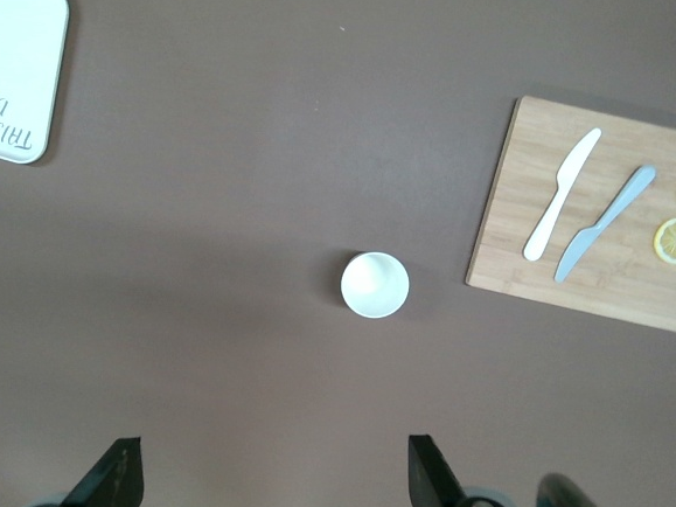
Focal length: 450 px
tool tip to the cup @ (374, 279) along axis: 41.0 cm
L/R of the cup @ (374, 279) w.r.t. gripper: right
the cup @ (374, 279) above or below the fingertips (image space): above
